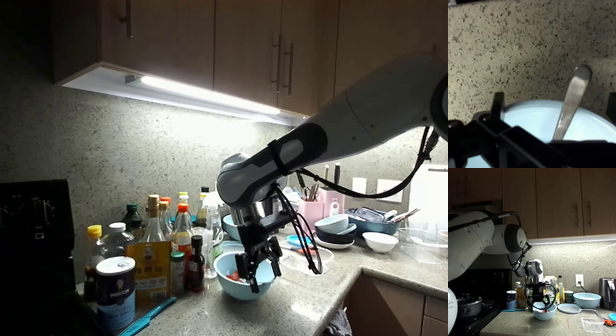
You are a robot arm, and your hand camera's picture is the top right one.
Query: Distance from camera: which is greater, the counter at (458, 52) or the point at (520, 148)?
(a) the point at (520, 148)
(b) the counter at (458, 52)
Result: b
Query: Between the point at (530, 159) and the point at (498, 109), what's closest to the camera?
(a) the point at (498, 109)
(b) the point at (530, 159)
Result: b
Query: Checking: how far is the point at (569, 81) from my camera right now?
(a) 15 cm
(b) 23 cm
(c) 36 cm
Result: b
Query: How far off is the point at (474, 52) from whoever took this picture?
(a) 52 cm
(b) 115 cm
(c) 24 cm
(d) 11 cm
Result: c
